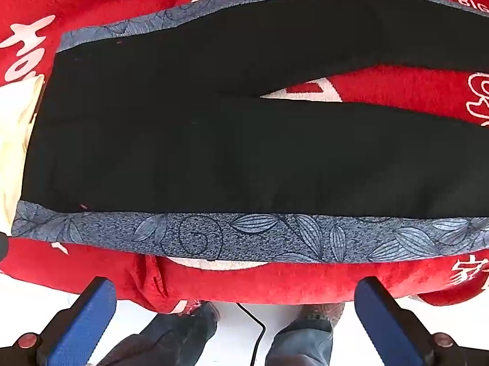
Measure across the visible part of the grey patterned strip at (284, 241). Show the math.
Real span ≈ 5.2 cm
Edges: (284, 262), (286, 214)
Span in the image = sqrt((286 - 284)^2 + (262 - 214)^2) = 48 px
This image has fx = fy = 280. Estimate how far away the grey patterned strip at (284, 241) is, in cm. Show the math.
Distance = focal length * real span / span in the image = 280 * 5.2 / 48 = 30.3 cm
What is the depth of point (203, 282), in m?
0.355
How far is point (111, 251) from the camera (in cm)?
35.7
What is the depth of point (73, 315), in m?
0.083
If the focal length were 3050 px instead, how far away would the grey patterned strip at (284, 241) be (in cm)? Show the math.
Distance = focal length * real span / span in the image = 3050 * 5.2 / 48 = 330.4 cm
